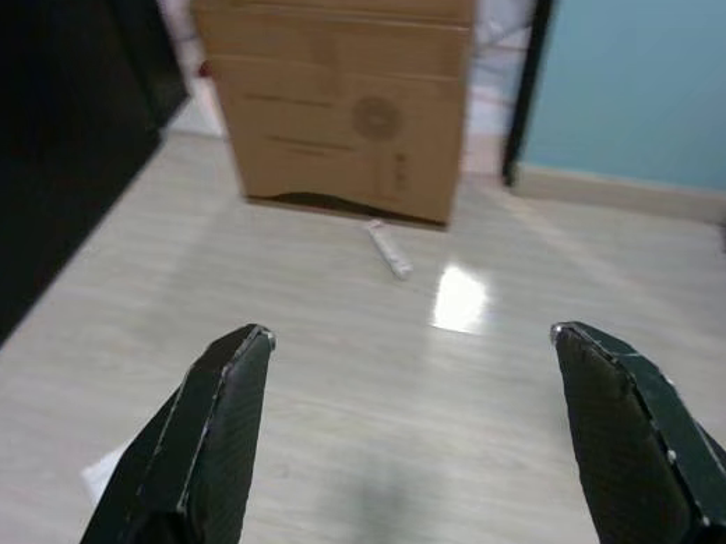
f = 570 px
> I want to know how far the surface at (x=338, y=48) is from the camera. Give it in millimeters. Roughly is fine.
837 mm.
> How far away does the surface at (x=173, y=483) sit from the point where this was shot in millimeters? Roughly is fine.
68 mm.
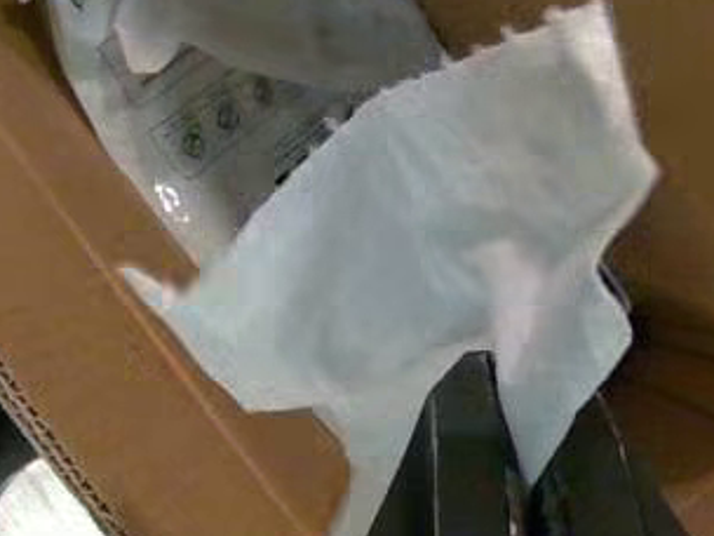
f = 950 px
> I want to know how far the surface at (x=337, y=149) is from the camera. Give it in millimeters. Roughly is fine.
112 mm.
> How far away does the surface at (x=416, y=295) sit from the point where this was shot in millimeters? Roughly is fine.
111 mm.
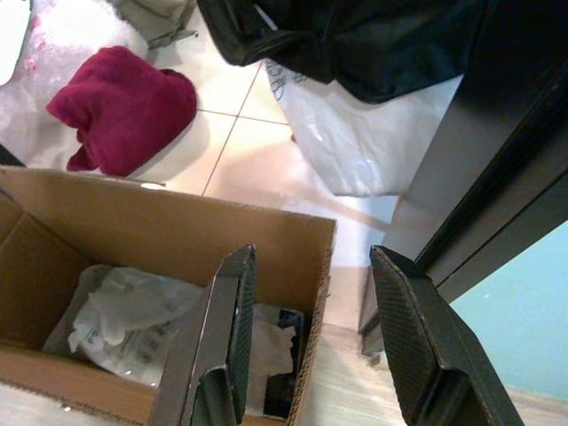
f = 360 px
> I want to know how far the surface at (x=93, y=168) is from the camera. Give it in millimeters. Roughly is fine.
913 mm.
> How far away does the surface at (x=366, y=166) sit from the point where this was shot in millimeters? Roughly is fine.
576 mm.
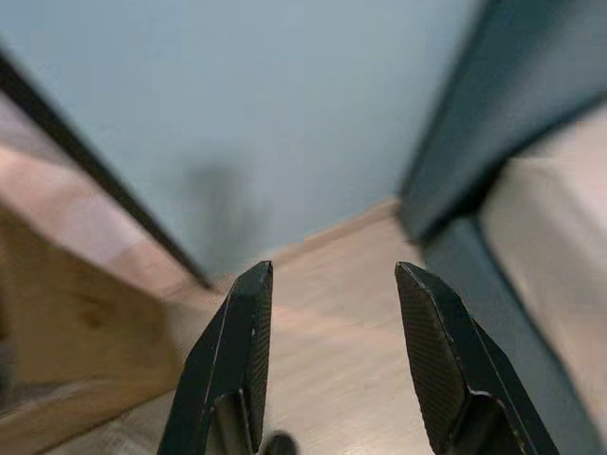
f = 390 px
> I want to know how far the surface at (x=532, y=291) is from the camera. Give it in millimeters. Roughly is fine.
477 mm.
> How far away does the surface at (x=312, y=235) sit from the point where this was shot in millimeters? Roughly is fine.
733 mm.
